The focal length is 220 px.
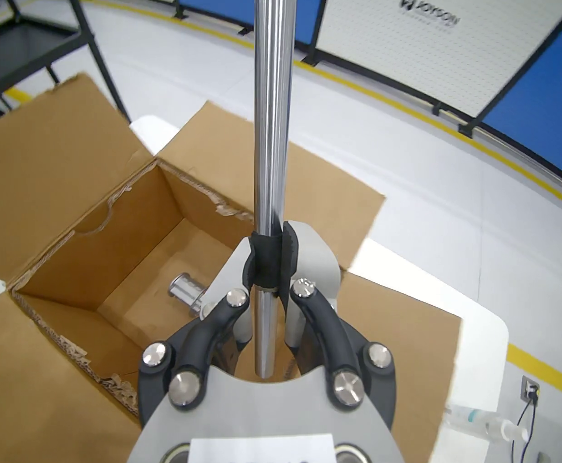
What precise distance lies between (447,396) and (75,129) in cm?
45.9

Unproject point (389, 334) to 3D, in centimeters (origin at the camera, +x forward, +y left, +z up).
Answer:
(22.1, -10.7, -10.5)

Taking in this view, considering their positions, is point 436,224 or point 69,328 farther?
point 436,224

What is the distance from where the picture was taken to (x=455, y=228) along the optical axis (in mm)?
1340

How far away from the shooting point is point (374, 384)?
2.45 inches

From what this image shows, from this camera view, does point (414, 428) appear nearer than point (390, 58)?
Yes

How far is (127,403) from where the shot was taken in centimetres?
19.0

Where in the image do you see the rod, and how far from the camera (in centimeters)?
[273,125], 9.6 centimeters

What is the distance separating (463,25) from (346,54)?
0.860 m

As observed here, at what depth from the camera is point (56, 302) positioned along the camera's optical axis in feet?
0.873

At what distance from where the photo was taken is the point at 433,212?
1.372 m

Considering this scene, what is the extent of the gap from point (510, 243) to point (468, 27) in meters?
1.472

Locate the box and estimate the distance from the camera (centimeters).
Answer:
[46, 170], 21.5 centimeters

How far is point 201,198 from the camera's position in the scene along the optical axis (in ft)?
1.041

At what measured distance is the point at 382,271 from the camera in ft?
1.480

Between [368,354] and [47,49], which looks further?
[47,49]

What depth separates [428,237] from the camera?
1.281m

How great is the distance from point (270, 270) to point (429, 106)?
8.215 feet

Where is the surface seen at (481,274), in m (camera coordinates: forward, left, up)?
(1.225, -1.138, -0.249)
